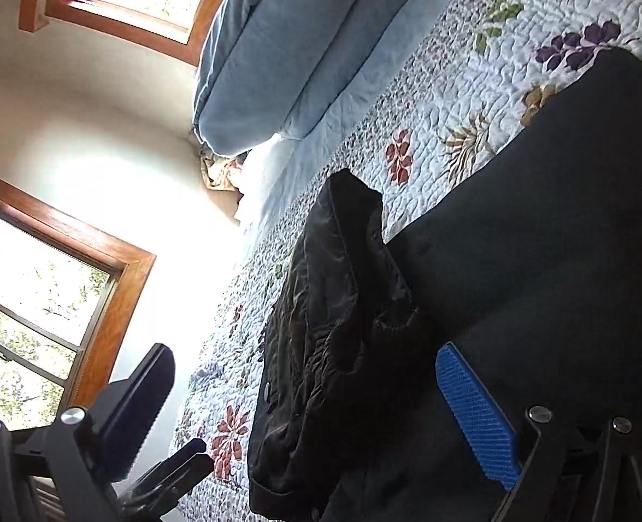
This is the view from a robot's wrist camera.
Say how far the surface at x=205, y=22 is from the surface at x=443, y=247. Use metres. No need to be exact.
about 2.10 m
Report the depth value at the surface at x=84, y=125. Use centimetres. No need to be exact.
about 183 cm
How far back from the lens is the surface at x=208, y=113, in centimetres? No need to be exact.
about 86 cm
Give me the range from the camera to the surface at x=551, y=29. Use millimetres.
about 178 mm
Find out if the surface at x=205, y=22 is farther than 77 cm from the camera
yes
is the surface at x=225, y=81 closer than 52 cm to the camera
no
